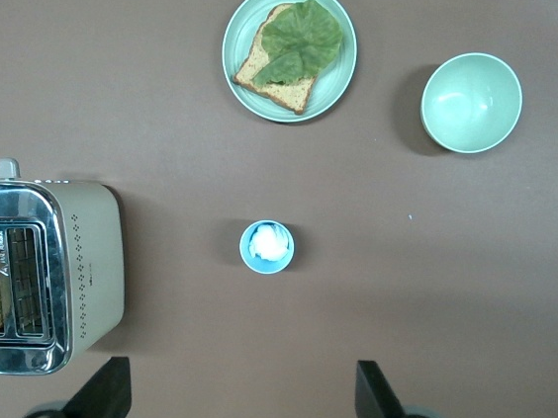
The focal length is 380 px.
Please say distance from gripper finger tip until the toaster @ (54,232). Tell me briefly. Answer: The toaster is 398 mm away.
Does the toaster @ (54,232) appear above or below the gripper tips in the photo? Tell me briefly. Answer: In the photo, the toaster @ (54,232) is above the gripper tips.
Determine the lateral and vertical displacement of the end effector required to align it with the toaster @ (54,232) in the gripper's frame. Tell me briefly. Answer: Go 251 mm left and 40 mm up.
